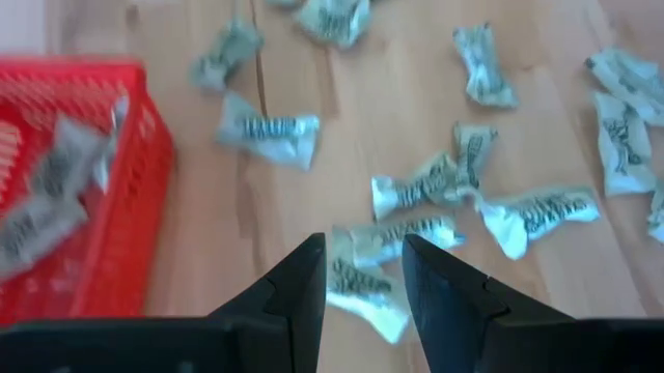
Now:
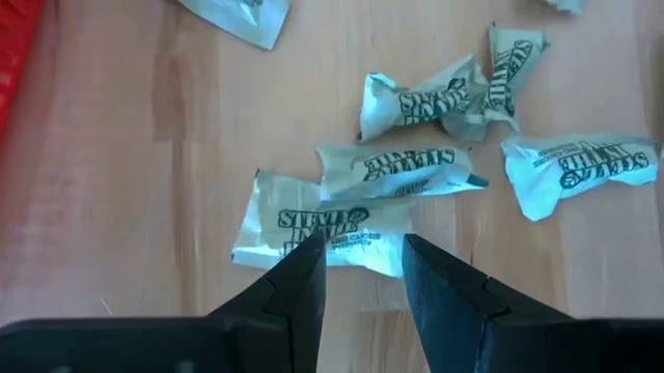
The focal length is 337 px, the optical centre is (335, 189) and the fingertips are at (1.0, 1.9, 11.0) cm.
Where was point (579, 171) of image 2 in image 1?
[535, 219]
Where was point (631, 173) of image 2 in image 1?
[576, 214]
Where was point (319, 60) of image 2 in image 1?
[340, 172]
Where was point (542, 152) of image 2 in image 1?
[507, 209]
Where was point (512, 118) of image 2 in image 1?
[476, 191]
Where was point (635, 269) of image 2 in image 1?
[606, 287]
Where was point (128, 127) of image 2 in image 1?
[223, 233]
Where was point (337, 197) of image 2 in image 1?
[365, 260]
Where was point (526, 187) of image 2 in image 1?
[503, 235]
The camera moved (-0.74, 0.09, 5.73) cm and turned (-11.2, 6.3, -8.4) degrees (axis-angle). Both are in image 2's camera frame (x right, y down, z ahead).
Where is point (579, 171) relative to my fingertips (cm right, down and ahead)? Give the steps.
Same point in image 1: (535, 219)
Lens distortion: small
Corrected for the turn = (535, 219) rotated by (11.2, -6.3, 8.4) degrees = (485, 178)
Parallax in x = 485 - 579 = -94 px
Pixels from centre = 485 - 335 = 150 px
Depth = (focal length * move right - pixels from centre * move ahead) / parallax = (337 * (-0.74) - 150 * 5.73) / (-94) = (-249.38 - 859.5) / (-94) = -1108.88 / (-94) = 11.8 cm
Right of the camera: about 8.7 cm
Down from the camera: about -0.6 cm
Offset = (right, down, depth) - fingertips = (8.7, -0.6, 11.8) - (1.0, 1.9, 11.0) = (7.7, -2.5, 0.8) cm
Between the fingers? no
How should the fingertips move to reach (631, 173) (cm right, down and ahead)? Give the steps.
Same point in image 1: (576, 214)
Lens distortion: small
Corrected for the turn = (576, 214) rotated by (11.2, -6.3, 8.4) degrees = (522, 179)
Parallax in x = 522 - 631 = -109 px
Pixels from centre = 522 - 335 = 187 px
Depth = (focal length * move right - pixels from centre * move ahead) / parallax = (337 * (-0.74) - 187 * 5.73) / (-109) = (-249.38 - 1071.51) / (-109) = -1320.89 / (-109) = 12.1 cm
Right of the camera: about 10.8 cm
Down from the camera: about -0.6 cm
Offset = (right, down, depth) - fingertips = (10.8, -0.6, 12.1) - (1.0, 1.9, 11.0) = (9.8, -2.5, 1.1) cm
Between the fingers? no
